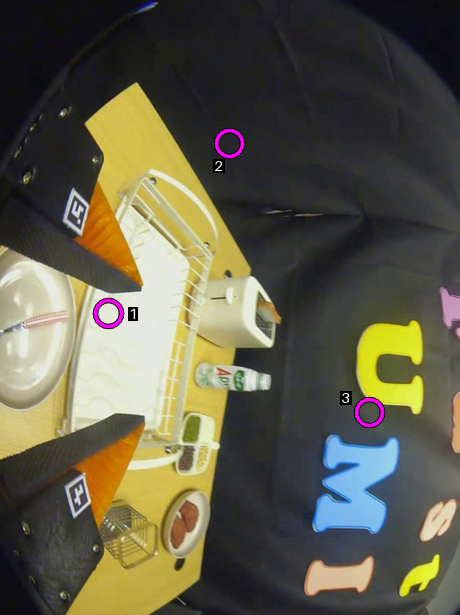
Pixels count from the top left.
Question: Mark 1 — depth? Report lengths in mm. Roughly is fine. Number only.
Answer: 345

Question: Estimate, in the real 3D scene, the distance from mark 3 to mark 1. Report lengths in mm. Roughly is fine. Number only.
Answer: 864

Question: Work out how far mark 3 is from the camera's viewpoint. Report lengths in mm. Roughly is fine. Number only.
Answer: 661

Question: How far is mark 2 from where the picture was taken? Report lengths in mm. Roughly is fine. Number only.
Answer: 791

